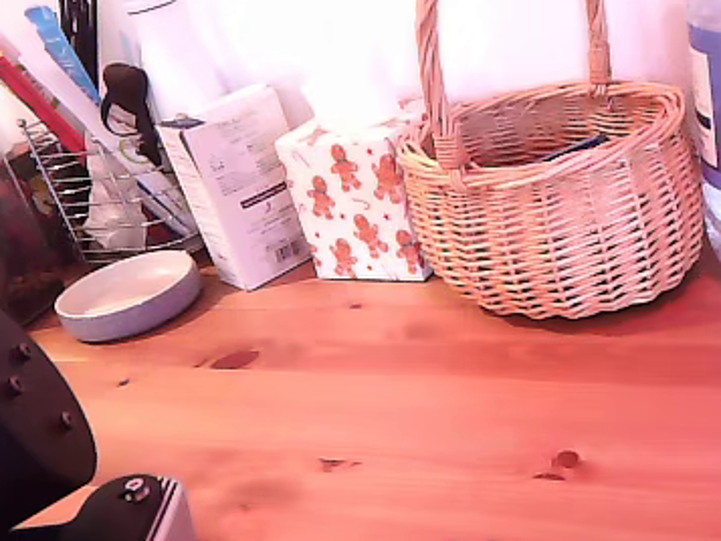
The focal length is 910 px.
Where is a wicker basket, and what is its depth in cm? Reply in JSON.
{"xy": [580, 233], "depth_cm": 58.2}
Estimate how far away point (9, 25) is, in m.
0.77
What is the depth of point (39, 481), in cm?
24.1
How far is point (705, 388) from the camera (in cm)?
53.7
